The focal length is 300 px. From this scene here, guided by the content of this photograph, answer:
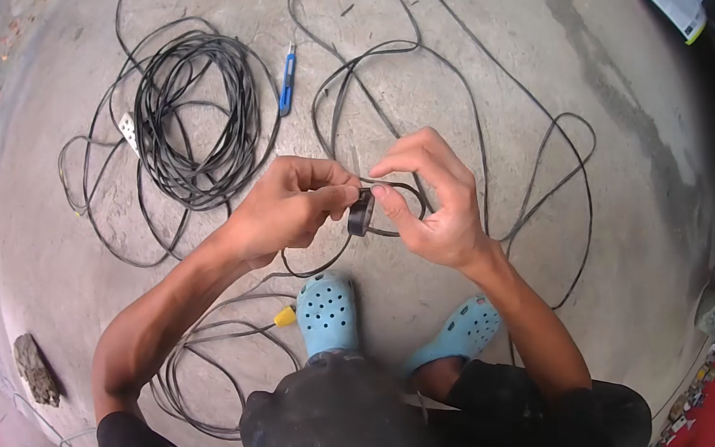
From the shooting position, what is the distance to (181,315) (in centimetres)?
22.8

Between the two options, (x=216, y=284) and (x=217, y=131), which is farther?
(x=217, y=131)

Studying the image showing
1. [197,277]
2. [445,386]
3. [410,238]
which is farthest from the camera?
[445,386]

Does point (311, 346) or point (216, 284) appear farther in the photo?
point (311, 346)

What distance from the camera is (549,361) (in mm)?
253

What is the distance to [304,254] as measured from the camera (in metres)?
0.548

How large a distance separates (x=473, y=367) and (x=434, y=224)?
0.371 metres

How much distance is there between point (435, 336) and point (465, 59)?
23.13 inches

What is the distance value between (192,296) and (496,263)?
288mm

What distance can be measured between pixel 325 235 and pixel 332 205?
30.6 cm

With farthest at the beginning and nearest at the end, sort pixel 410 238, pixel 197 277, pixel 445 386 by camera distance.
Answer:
pixel 445 386, pixel 410 238, pixel 197 277

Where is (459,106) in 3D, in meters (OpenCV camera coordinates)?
(0.200, -0.234, 0.524)

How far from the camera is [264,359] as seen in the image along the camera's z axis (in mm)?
566

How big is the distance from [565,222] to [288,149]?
637 mm

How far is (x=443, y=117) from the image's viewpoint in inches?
20.70

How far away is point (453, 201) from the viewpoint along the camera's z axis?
8.80 inches

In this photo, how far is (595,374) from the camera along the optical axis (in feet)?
2.129

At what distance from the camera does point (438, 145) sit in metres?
0.235

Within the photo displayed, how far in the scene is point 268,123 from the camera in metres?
0.502

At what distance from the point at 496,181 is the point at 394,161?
1.369ft

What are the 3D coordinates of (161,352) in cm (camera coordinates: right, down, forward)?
(-20.0, 12.7, 22.8)

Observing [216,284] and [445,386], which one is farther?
[445,386]

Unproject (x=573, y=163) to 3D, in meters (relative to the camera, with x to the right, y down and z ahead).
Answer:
(0.511, -0.152, 0.551)
